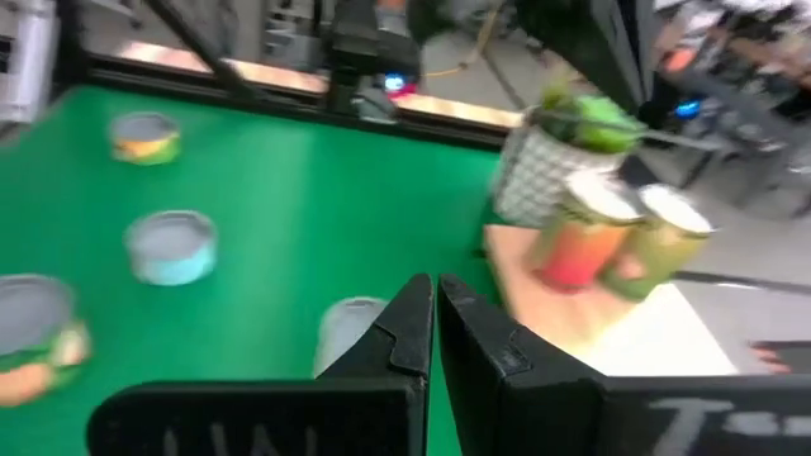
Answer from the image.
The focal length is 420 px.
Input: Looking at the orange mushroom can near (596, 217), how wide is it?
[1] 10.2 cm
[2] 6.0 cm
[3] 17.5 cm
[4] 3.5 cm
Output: [2] 6.0 cm
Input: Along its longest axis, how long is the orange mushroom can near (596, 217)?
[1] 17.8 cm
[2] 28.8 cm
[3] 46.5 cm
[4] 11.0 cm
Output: [4] 11.0 cm
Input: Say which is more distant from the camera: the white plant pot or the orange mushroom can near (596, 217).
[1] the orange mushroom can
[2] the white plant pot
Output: [2] the white plant pot
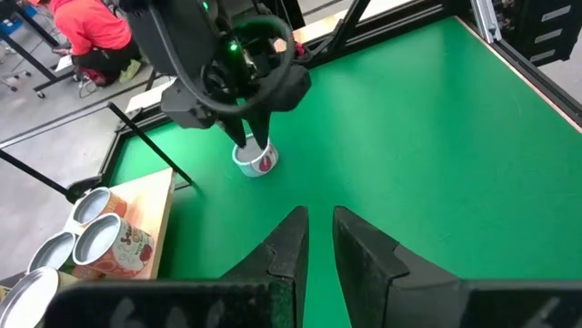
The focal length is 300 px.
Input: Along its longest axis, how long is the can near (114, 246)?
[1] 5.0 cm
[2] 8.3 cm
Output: [2] 8.3 cm
